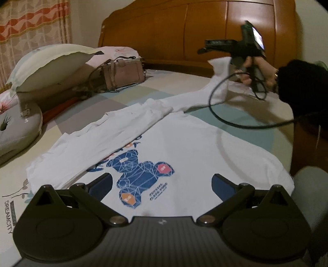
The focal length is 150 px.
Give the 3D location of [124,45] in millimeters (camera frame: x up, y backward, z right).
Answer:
(794, -1114, -323)

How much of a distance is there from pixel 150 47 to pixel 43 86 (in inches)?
29.89

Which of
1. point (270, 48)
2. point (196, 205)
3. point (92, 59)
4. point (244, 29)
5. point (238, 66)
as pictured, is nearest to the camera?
point (196, 205)

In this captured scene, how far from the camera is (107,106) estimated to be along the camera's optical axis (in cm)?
52.6

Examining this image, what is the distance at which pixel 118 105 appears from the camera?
525mm

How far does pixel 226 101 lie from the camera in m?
0.47

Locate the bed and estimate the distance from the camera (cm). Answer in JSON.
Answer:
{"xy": [235, 115], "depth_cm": 40.0}

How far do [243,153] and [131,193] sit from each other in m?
0.22

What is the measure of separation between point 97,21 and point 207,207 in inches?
88.29

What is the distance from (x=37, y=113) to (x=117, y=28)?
3.793 feet

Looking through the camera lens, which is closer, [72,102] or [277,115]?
[277,115]

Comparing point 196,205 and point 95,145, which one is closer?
point 196,205

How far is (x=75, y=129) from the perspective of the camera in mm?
412

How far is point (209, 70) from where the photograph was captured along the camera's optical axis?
0.74 meters

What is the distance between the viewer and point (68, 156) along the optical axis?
0.31m

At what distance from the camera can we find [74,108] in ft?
1.80

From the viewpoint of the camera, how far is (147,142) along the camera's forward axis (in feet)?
1.08

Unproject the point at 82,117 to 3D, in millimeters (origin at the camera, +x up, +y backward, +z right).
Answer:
(73, -476, -274)

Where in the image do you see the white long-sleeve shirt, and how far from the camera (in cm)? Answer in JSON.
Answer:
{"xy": [184, 143], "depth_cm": 31.4}
